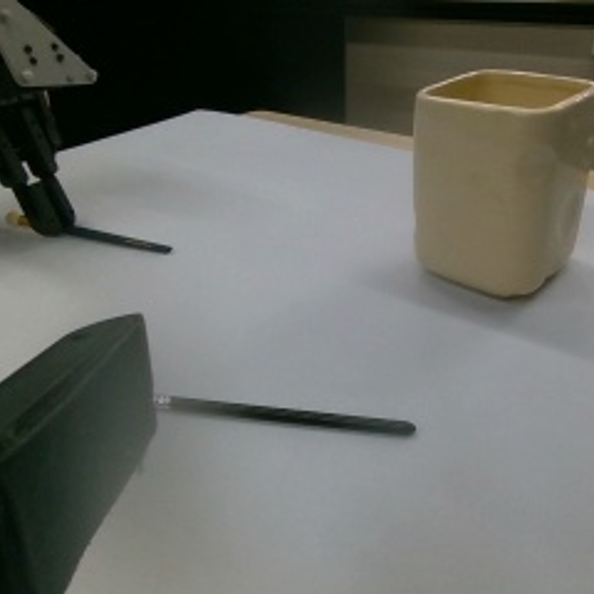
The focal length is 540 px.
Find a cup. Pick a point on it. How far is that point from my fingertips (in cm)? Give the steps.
Where the fingertips would meet: at (405, 336), depth: about 11.2 cm
Cup: at (503, 120), depth: about 25.5 cm
Ahead = object depth - fingertip depth = 25.5 - 11.2 = 14.3 cm
Right of the fingertips: about 5.9 cm
Down from the fingertips: about -9.3 cm
Distance = sqrt(ahead^2 + right^2 + down^2) = sqrt(14.3^2 + 5.9^2 + (-9.3)^2) = 18.0 cm
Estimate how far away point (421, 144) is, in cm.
29.4
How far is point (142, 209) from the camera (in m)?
0.452
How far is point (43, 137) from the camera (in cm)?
40.1
